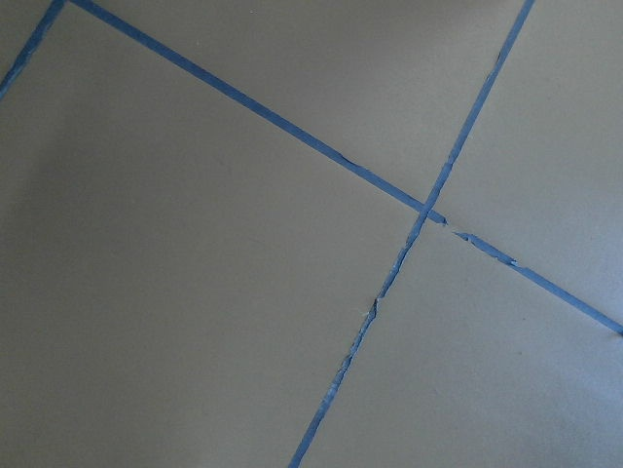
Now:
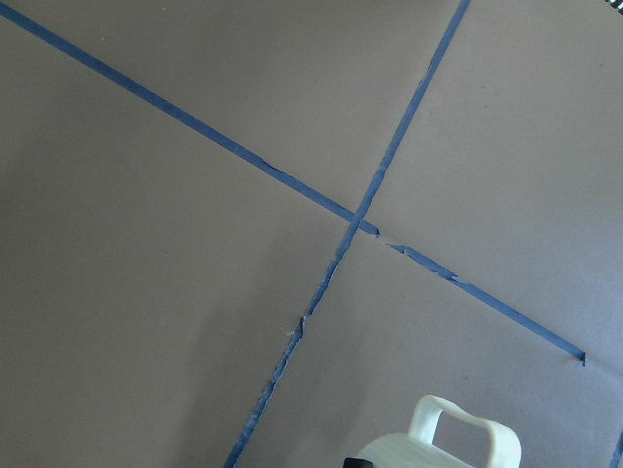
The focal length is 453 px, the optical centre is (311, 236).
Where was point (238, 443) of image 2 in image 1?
[321, 408]
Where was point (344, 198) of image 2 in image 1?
[414, 190]
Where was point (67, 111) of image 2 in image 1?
[168, 113]
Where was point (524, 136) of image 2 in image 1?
[583, 128]
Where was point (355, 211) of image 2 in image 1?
[425, 201]
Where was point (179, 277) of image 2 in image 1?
[269, 264]
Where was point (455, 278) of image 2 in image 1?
[513, 263]
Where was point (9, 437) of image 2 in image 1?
[130, 402]
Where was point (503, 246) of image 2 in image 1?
[559, 233]
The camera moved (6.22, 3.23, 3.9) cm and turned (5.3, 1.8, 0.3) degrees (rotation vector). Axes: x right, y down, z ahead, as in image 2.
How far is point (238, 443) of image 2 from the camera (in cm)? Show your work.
In image 1: (321, 408)
Lens distortion: small
With the camera's turn undone = (321, 408) rotated by (-5.3, -1.8, -0.3) degrees = (308, 458)
Disparity in x = 308 − 238 = 70 px
Pixels from centre = 308 − 311 = -3 px
Depth = (focal length × move right − pixels from centre × move ahead) / disparity = (453 × 6.22 − (-3) × 3.9) / 70 = (2817.66 − (-11.7)) / 70 = 2829.36 / 70 = 40.4 cm
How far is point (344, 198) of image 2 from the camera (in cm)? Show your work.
In image 1: (414, 190)
Lens distortion: small
With the camera's turn undone = (414, 190) rotated by (-5.3, -1.8, -0.3) degrees = (399, 232)
Disparity in x = 399 − 344 = 55 px
Pixels from centre = 399 − 311 = 88 px
Depth = (focal length × move right − pixels from centre × move ahead) / disparity = (453 × 6.22 − 88 × 3.9) / 55 = (2817.66 − 343.2) / 55 = 2474.46 / 55 = 45.0 cm
